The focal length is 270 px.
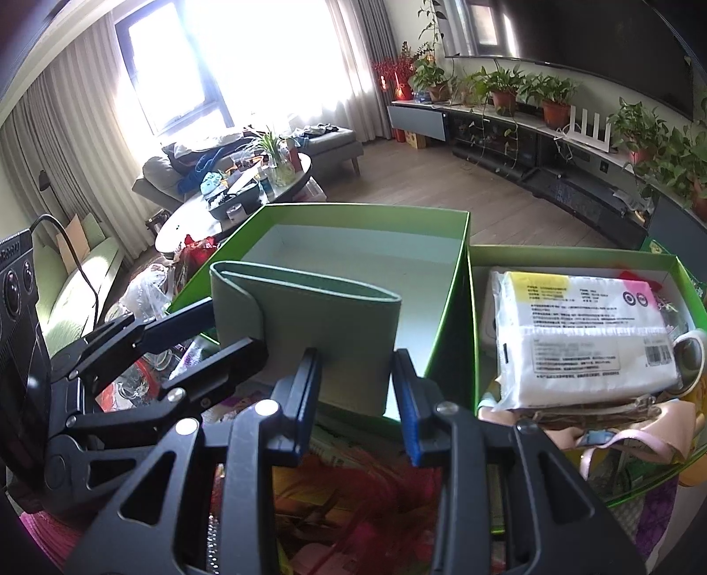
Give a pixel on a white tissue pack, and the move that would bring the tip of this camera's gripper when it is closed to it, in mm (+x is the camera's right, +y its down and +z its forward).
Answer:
(575, 327), offset (115, -16, -22)

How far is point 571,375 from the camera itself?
94 millimetres

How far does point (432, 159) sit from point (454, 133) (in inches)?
10.41

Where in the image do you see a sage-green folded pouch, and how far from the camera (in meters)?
(309,319), 0.112 meters

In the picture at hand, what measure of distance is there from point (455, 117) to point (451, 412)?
176.3cm

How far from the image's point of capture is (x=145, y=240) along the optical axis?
5.920 feet

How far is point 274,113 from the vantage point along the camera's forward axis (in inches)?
71.58

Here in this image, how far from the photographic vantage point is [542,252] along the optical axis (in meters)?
0.180

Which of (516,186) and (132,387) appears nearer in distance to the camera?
(132,387)

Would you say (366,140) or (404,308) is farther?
(366,140)

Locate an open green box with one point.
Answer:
(446, 301)

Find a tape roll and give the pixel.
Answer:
(689, 354)

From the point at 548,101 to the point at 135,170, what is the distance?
2733 millimetres

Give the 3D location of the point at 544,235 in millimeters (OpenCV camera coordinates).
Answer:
(823, -233, 955)

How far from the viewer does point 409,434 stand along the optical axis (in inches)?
2.83

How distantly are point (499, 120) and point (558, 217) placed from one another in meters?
0.574

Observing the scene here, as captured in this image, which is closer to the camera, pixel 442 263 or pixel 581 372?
pixel 581 372

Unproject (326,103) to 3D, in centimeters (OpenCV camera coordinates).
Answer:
(-23.8, -156.0, 189.1)

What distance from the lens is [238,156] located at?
0.989m

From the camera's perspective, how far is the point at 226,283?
12.1 centimetres

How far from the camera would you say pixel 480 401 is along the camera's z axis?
0.387ft
